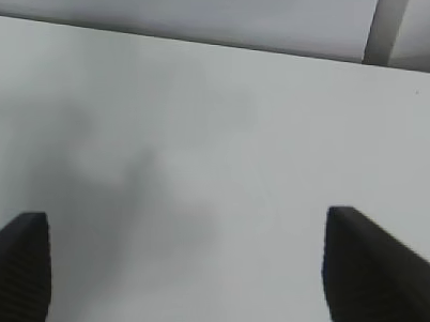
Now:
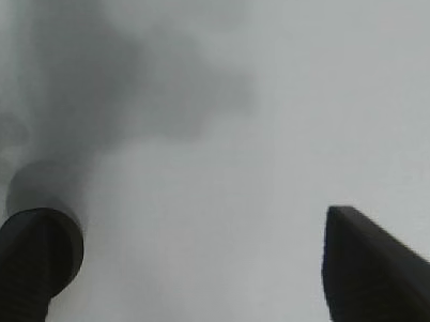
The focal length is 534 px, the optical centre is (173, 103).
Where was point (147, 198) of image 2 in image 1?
out of view
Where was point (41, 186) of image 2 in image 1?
out of view
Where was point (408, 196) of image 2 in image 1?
out of view
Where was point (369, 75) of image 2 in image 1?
[306, 317]
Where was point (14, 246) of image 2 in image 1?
on the gripper
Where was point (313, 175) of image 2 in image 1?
out of view
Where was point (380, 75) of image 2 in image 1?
[315, 317]
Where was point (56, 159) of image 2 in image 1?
out of view
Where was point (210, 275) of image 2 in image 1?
out of view
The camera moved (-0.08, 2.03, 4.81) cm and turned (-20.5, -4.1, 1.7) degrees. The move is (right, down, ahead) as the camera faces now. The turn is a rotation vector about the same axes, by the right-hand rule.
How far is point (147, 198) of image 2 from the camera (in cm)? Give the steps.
Same point in image 1: out of view, so can't triangulate
Depth by eye ≈ 30.4 cm
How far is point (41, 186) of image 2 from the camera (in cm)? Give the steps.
Same point in image 1: out of view, so can't triangulate
Depth by eye ≈ 31.3 cm
